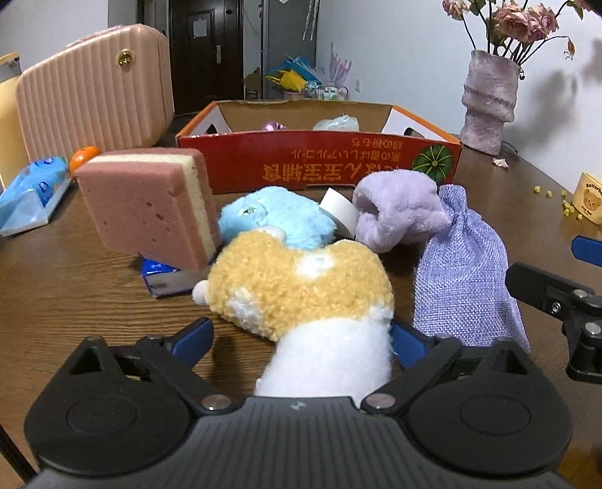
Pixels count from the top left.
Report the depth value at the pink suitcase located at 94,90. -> approx. 30.8 centimetres
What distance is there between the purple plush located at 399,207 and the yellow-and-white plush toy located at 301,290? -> approx. 9.0 centimetres
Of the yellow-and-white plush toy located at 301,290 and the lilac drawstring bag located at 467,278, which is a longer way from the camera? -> the lilac drawstring bag
